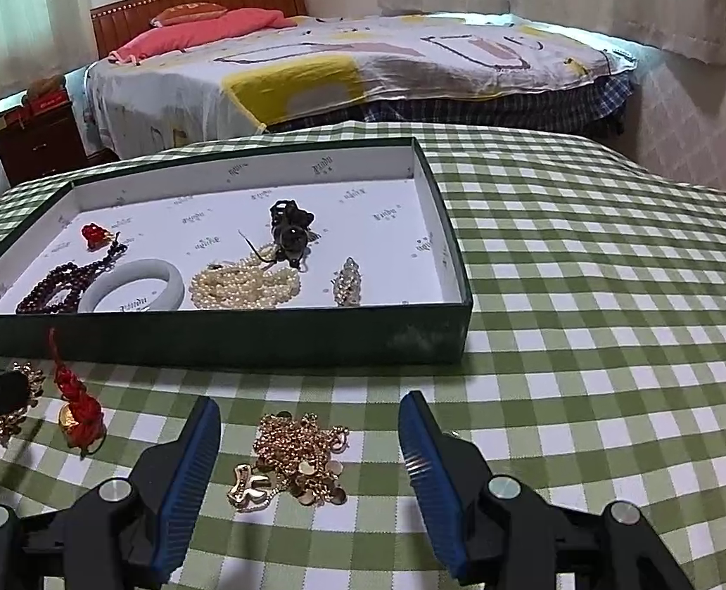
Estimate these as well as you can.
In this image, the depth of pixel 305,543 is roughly 12.9 cm.
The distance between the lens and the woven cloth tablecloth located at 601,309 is 21.6 cm.
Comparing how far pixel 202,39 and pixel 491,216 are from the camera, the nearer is pixel 491,216.
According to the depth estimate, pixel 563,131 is 107.7 cm from the camera.
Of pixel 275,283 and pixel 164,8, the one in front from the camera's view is pixel 275,283.
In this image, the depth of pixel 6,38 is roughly 138.2 cm.
